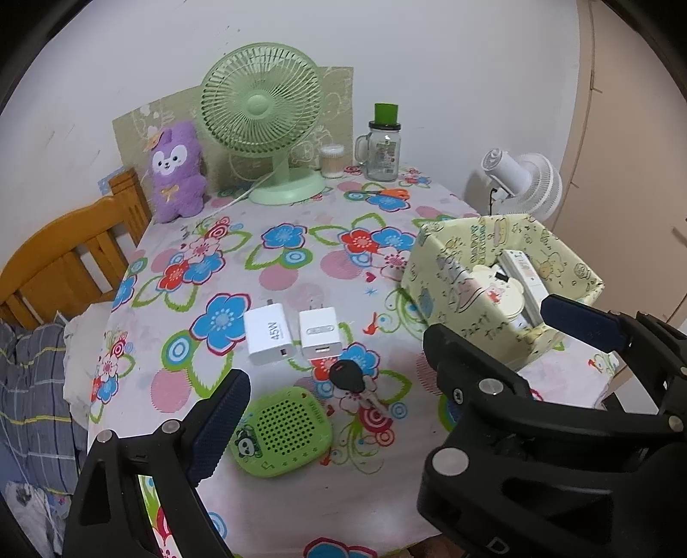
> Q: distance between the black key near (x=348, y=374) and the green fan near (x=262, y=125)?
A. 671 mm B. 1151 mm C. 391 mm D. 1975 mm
C
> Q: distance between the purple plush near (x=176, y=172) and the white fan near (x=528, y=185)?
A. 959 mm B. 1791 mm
A
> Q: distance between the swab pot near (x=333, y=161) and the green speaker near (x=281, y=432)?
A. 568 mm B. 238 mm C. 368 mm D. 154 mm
A
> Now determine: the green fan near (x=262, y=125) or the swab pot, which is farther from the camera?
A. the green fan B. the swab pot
B
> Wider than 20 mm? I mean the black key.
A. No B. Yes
B
